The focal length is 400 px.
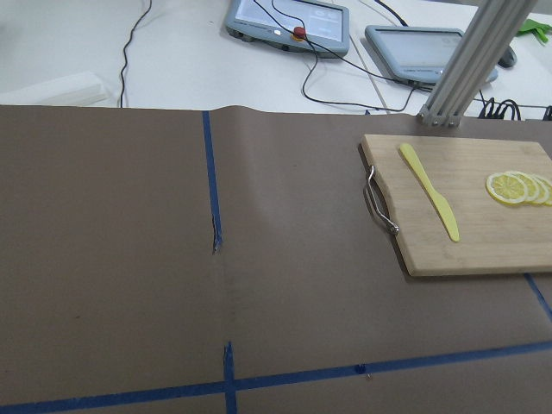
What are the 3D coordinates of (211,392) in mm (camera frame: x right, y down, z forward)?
(-61, 171, 375)

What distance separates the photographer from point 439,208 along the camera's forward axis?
543 mm

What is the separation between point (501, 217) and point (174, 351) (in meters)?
0.464

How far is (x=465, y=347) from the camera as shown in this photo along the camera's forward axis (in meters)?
0.447

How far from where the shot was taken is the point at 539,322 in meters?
0.484

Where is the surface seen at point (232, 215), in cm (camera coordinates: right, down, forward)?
(-5.5, 0.7, 50.3)

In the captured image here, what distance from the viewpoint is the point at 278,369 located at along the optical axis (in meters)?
0.397

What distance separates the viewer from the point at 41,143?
0.520m

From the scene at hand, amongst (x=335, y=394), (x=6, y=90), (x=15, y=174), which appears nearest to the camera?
(x=335, y=394)

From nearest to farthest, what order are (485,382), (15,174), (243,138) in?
1. (485,382)
2. (15,174)
3. (243,138)

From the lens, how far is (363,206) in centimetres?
54.9

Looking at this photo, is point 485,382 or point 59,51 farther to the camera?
point 59,51

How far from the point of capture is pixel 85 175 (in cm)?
50.2

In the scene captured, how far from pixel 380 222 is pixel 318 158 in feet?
0.435

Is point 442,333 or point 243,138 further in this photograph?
point 243,138

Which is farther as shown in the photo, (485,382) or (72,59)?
(72,59)

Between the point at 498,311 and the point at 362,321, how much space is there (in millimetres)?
176

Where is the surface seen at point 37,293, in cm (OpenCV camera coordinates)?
(-24.0, 8.5, 40.2)

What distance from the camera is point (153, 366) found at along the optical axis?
380mm

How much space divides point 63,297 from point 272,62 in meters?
0.690

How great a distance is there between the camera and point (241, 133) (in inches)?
23.38

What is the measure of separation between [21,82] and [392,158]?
671 millimetres

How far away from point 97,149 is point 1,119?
0.451 ft
